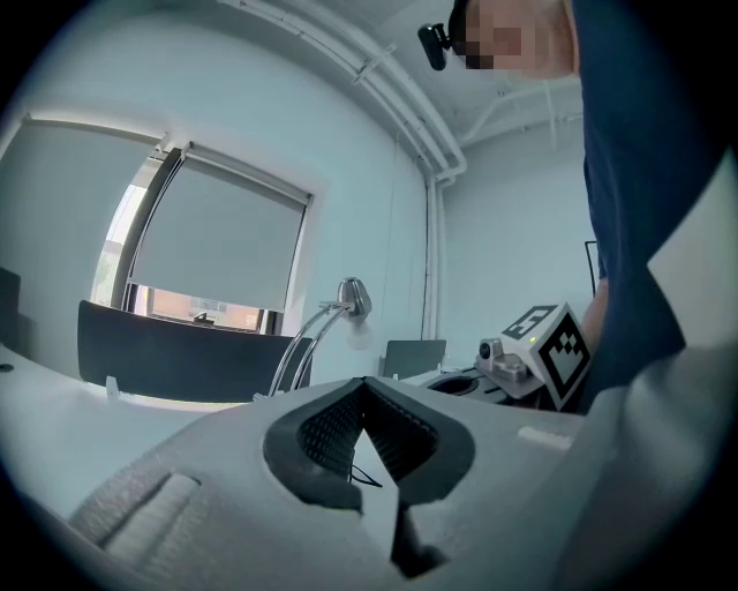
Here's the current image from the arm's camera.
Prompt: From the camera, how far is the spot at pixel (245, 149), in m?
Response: 0.589 metres

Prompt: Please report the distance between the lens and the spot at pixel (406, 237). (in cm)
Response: 136.6 centimetres

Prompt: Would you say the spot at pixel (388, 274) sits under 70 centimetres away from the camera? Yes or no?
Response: no

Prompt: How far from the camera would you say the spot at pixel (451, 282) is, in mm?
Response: 1617 millimetres

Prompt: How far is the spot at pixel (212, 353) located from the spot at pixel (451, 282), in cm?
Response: 179.0 centimetres

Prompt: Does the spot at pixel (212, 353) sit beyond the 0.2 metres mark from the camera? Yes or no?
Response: yes

